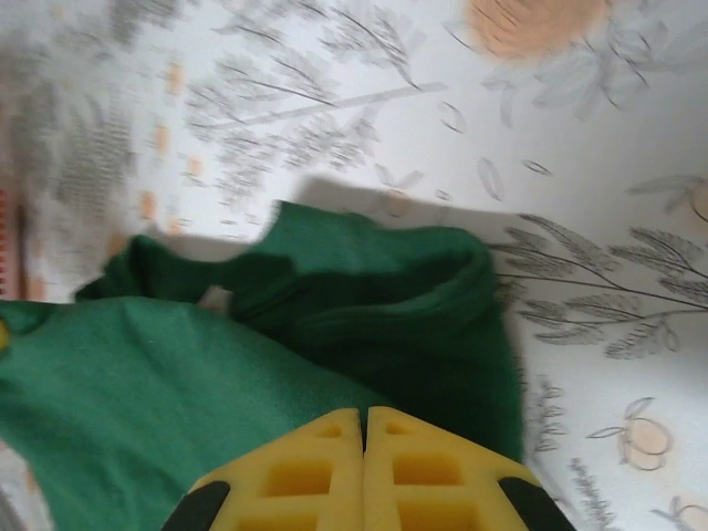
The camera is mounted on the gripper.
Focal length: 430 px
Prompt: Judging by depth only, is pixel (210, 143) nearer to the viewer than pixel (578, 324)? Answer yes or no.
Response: No.

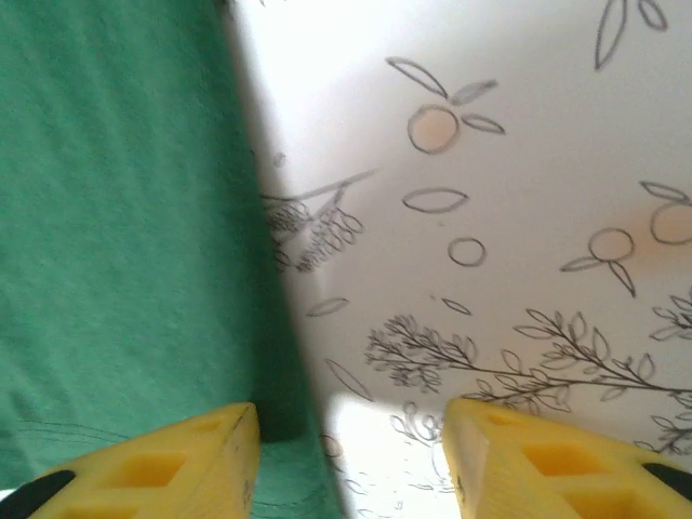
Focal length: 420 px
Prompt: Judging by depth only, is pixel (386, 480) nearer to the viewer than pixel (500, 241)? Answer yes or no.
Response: No.

